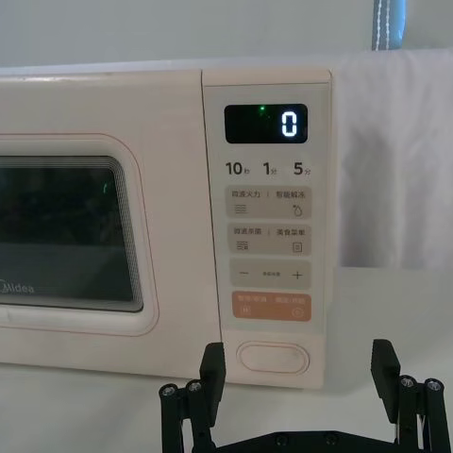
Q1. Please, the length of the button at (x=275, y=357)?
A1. 0.057 m

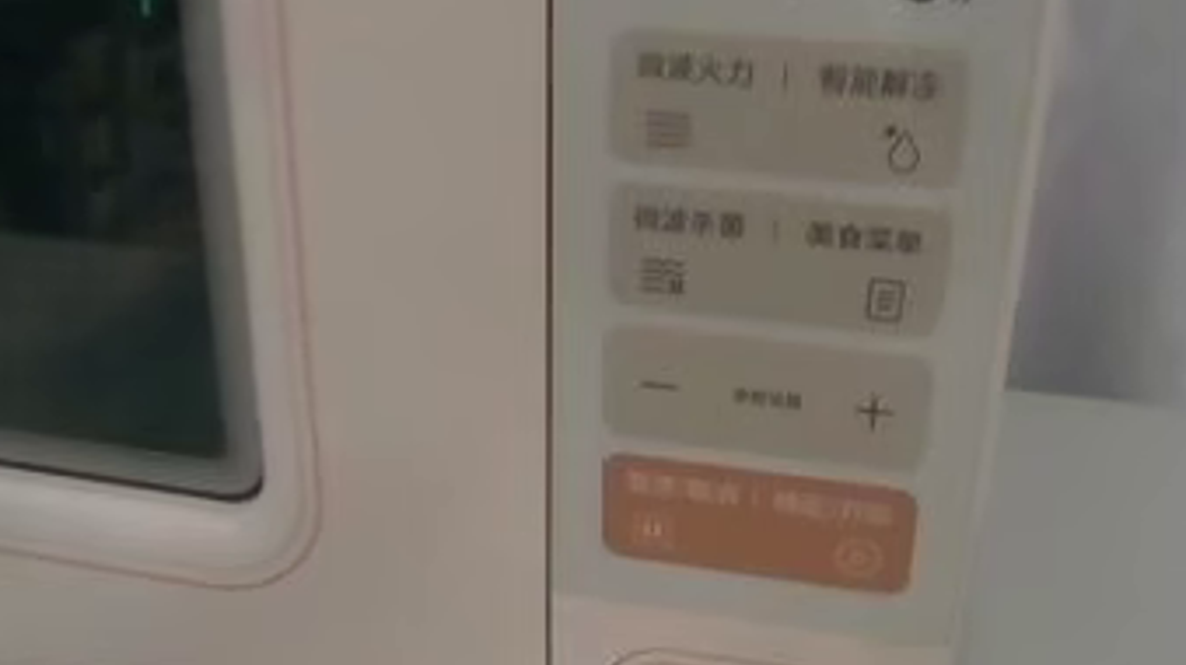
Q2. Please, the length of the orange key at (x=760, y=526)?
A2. 0.059 m

